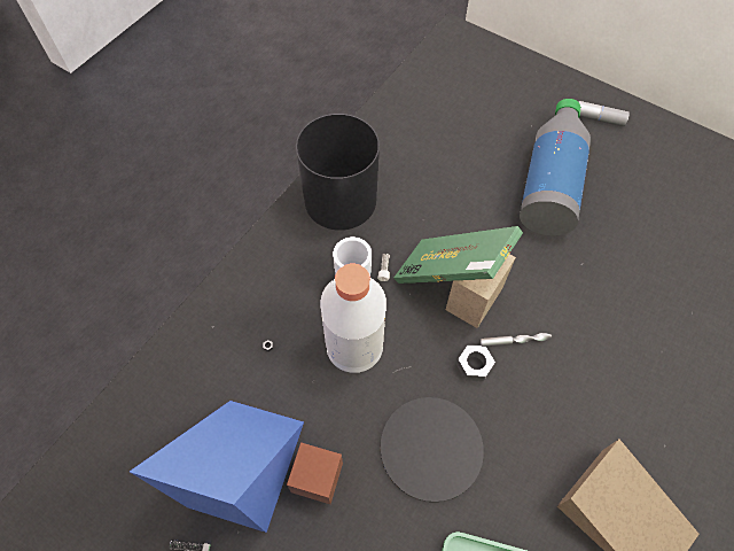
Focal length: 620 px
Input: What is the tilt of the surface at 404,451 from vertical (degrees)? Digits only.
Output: 90
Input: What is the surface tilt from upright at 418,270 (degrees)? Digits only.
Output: 41
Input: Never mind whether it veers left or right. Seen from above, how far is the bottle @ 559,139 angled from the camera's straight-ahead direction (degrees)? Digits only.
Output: 16
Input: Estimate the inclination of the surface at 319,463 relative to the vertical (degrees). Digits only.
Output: 90
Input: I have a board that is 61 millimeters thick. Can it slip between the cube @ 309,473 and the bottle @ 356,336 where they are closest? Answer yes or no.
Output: Yes
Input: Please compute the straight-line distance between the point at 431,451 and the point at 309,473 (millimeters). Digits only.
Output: 124
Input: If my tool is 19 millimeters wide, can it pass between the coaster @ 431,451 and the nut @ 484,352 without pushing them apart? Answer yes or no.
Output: Yes
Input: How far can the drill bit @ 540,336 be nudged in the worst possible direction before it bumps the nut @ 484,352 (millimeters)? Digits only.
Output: 6
